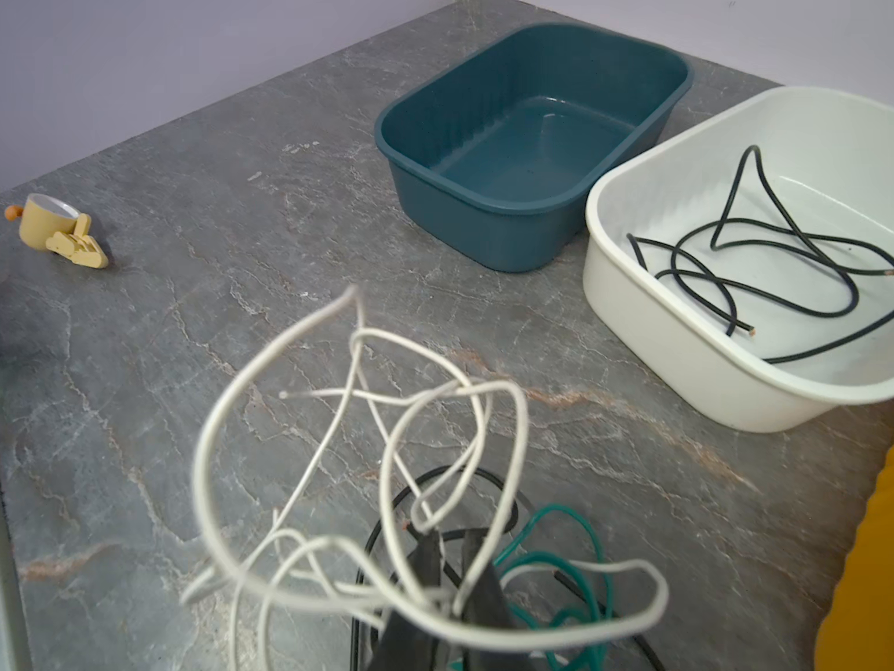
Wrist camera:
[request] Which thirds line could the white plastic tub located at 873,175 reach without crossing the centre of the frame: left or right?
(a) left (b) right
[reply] (b) right
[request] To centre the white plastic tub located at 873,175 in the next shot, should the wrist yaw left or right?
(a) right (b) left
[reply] (a) right
